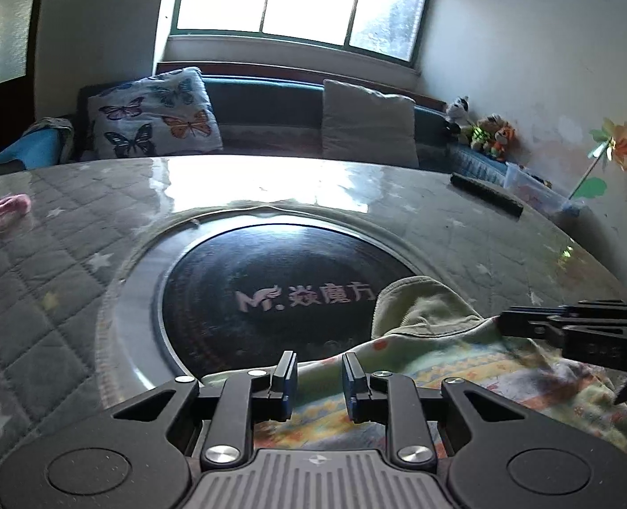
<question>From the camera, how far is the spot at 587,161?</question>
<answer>1.266 meters</answer>
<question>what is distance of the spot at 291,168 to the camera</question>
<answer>0.511 meters</answer>
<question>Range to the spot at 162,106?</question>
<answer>1.341 meters</answer>
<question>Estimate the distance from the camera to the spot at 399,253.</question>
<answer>0.345 meters</answer>
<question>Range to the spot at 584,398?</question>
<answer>0.177 meters</answer>
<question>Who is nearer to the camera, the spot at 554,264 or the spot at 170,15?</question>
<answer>the spot at 554,264</answer>
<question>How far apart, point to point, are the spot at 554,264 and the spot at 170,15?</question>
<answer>2.651 meters</answer>
